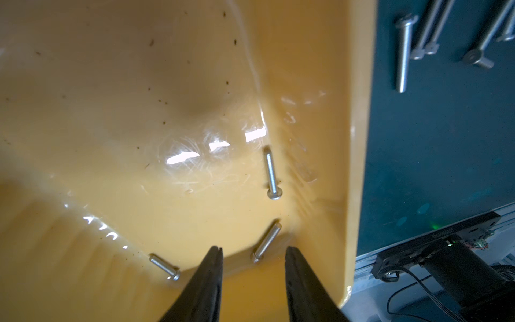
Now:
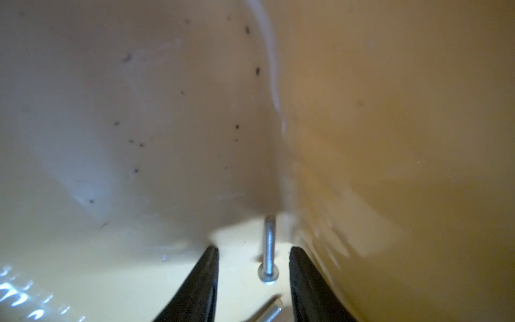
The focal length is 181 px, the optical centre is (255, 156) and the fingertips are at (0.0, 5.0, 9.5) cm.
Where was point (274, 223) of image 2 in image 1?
[271, 154]
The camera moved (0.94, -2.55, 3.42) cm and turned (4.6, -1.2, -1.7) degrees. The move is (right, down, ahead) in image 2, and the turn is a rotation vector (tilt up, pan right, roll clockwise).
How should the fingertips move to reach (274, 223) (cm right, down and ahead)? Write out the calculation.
In image 1: (271, 154)
Lens distortion: small, but non-square pixels can throw off triangulation
Depth ≈ 9.6 cm
Right of the camera ≈ 1.0 cm
Down from the camera ≈ 3.4 cm
Offset = (right, down, depth) − fingertips = (1.0, 3.4, 9.6) − (0.0, 5.0, 9.5) = (1.0, -1.6, 0.1) cm
Would closing now pinch that exact spot? maybe
